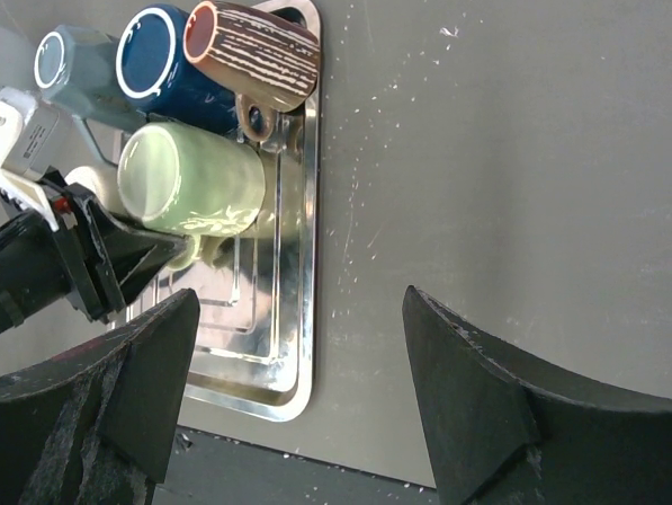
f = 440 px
Sliding the tray at pixel column 252, row 361 over to the mug at pixel column 260, row 54 would move it in the image in this vertical direction: up.
In the image, the sideways direction toward the tray at pixel column 252, row 361 for the gripper is left.
Horizontal direction the mug at pixel column 260, row 54 must be moved in the image to align with the gripper: right.
